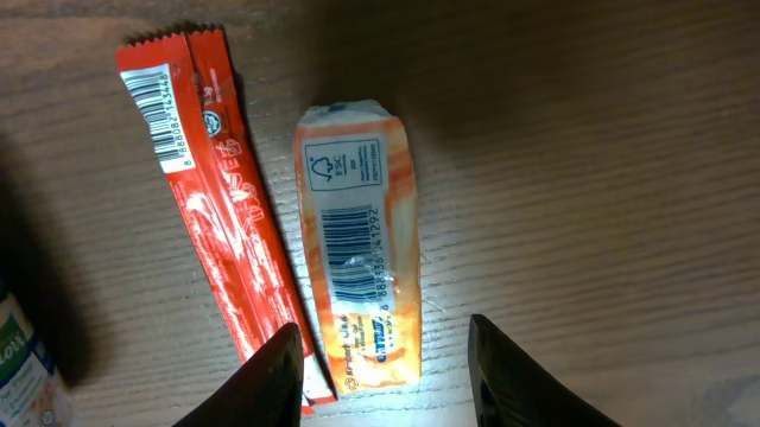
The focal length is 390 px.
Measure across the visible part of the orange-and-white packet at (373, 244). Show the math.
Real size ≈ 2.7 cm
Opposite edges: (305, 252), (418, 240)
Size in the image = √((418 − 305)² + (252 − 240)²) = 114 px
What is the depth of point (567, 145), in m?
0.138
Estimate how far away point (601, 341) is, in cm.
16.7
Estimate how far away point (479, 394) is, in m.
0.086
